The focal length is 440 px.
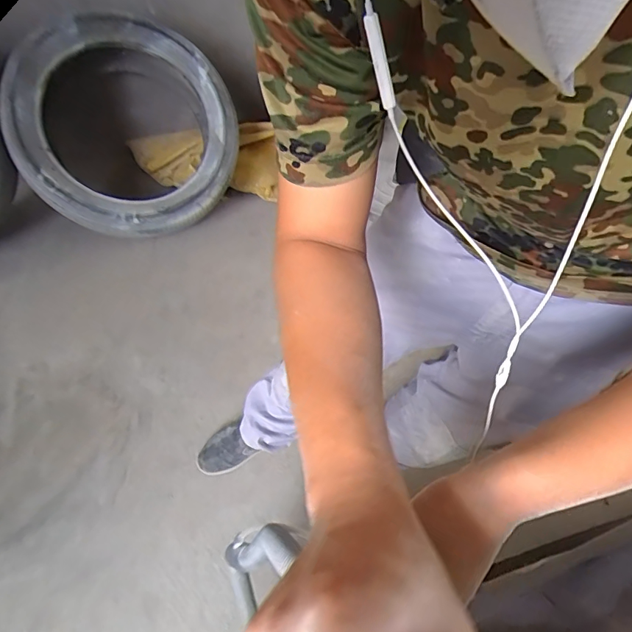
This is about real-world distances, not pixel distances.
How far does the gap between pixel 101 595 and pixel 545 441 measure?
984mm

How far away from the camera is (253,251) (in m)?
1.48

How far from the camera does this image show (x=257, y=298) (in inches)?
54.65

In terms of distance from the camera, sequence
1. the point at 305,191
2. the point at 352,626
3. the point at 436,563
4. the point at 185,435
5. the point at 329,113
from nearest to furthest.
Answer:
the point at 352,626 < the point at 436,563 < the point at 329,113 < the point at 305,191 < the point at 185,435

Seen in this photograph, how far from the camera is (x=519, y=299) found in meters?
0.49

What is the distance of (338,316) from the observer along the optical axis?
1.051 feet

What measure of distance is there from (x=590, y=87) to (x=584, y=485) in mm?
227

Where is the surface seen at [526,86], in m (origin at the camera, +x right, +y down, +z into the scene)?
(0.110, -0.120, 0.222)

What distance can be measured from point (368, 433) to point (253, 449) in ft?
2.86

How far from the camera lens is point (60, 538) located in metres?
0.97

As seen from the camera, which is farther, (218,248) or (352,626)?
(218,248)

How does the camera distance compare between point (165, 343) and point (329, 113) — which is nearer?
point (329, 113)

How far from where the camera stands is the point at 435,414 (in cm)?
72.4

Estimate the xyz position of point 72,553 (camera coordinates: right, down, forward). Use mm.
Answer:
(-512, 501, 951)

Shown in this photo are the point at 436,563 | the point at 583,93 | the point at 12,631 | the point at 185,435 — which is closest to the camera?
the point at 436,563

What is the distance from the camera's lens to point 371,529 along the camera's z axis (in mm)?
204

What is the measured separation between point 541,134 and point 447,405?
1.725ft

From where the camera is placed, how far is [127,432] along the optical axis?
108.4 cm

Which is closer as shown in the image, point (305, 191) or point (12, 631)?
point (305, 191)

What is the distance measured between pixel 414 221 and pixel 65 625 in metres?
1.00

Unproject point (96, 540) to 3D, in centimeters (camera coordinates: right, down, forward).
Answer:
(-47.1, 48.3, 96.9)

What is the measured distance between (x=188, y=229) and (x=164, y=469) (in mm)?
714

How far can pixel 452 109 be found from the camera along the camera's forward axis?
264 mm
